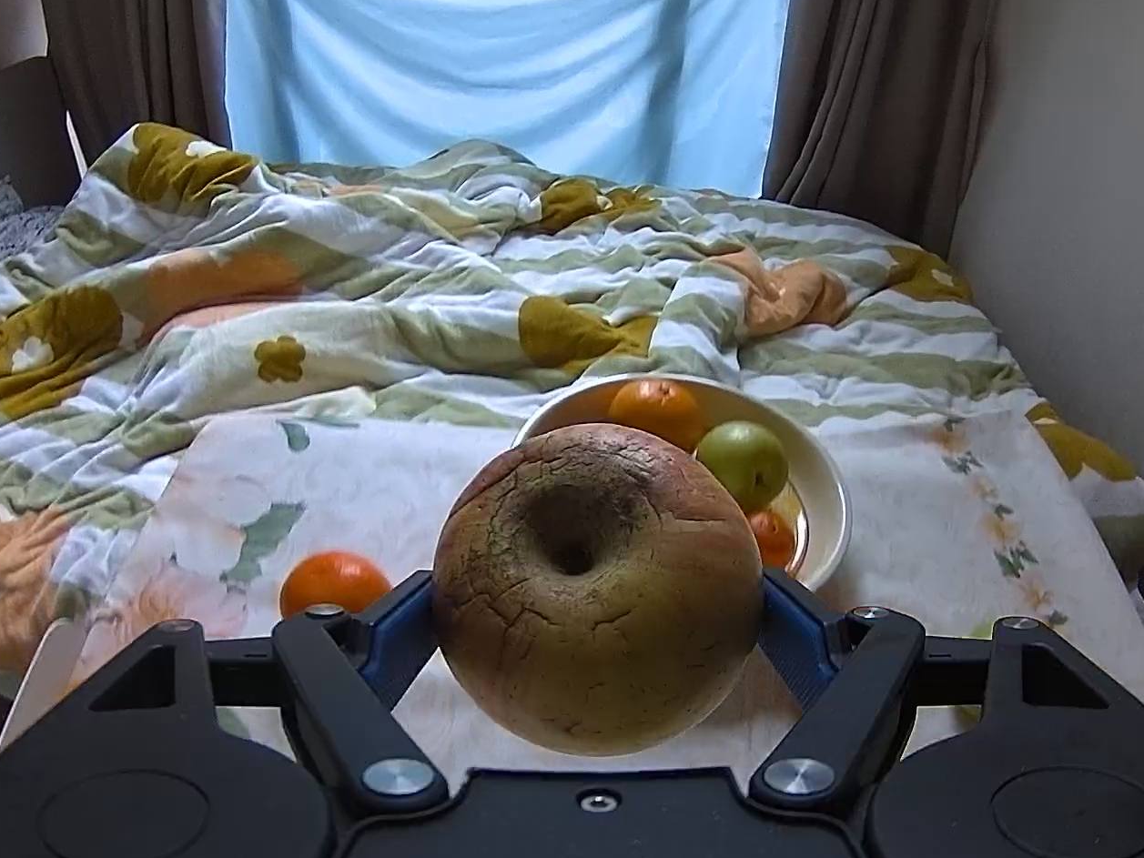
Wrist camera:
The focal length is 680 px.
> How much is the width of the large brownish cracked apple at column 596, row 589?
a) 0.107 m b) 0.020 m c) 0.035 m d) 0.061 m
d)
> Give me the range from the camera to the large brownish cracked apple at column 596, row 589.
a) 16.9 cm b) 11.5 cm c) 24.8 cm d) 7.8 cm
b)
